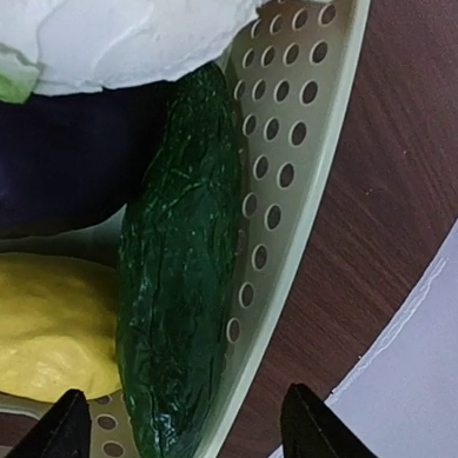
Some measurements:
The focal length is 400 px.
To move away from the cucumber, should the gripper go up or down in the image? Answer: down
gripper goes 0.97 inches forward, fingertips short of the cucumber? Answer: yes
